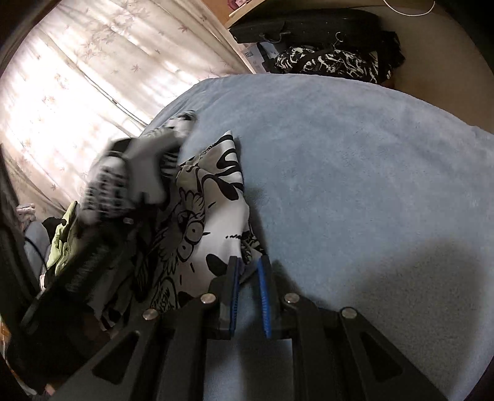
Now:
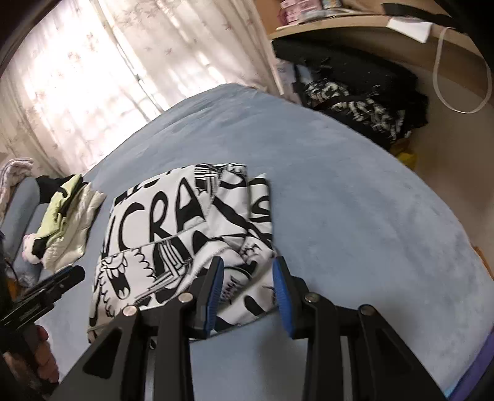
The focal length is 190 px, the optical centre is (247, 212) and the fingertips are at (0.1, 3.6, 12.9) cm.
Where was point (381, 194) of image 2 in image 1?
[363, 108]
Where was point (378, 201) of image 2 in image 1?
[362, 114]
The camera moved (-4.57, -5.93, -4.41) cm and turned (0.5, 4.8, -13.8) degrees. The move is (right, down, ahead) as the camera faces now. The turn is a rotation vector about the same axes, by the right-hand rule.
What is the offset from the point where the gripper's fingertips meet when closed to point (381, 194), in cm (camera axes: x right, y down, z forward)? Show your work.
In image 1: (363, 108)
Lens distortion: too large to triangulate
Depth ≈ 21.7 cm
Right of the camera ≈ 18.7 cm
Down from the camera ≈ -2.5 cm
From the fingertips = (right, down, depth) − fingertips = (18.7, -2.5, 21.7) − (0.1, 3.6, 12.9) = (18.6, -6.1, 8.8) cm
Is that point where the fingertips would close? no
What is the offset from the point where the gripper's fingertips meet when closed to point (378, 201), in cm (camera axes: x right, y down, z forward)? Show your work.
In image 1: (362, 114)
Lens distortion: too large to triangulate
Depth ≈ 21.4 cm
Right of the camera ≈ 17.7 cm
Down from the camera ≈ -1.5 cm
From the fingertips = (right, down, depth) − fingertips = (17.7, -1.5, 21.4) − (0.1, 3.6, 12.9) = (17.6, -5.1, 8.5) cm
Is that point where the fingertips would close? no
